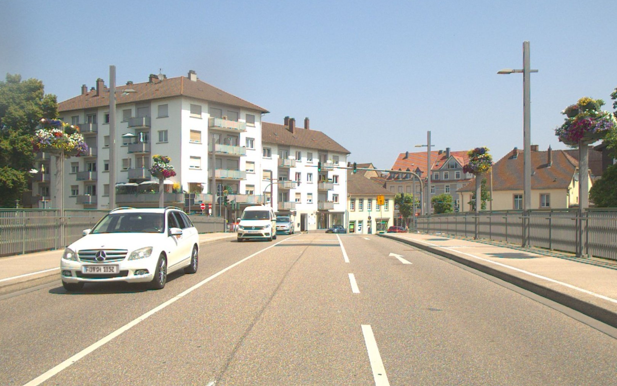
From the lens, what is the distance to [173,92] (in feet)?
234

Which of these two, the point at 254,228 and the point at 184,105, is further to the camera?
the point at 184,105

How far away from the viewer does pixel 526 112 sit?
21.9 m

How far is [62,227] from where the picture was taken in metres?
20.7

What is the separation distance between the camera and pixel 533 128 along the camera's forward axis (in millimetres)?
21502

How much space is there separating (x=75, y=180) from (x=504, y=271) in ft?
245

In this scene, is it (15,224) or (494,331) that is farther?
(15,224)

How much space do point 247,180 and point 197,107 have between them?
37.3 feet

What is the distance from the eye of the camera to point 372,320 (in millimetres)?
7999

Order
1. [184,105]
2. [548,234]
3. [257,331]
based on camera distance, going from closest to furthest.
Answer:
[257,331] < [548,234] < [184,105]

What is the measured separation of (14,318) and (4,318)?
155mm

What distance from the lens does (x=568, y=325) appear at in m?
7.88

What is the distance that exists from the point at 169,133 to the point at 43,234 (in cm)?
5233

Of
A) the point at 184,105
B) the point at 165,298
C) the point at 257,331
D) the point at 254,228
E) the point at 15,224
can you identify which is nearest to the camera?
the point at 257,331

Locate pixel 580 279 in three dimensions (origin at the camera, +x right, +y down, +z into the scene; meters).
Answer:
(5.09, 1.54, 11.45)

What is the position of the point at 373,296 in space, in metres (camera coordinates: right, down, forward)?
(1.06, 1.60, 9.99)

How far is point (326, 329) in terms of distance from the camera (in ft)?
24.3

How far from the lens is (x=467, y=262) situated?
55.8 ft

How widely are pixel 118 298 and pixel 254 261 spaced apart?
23.6 ft

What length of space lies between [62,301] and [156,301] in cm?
165

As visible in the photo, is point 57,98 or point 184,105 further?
point 57,98

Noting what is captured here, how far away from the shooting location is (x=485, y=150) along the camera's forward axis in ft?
94.0

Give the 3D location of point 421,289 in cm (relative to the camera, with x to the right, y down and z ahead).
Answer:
(206, 167, 1121)
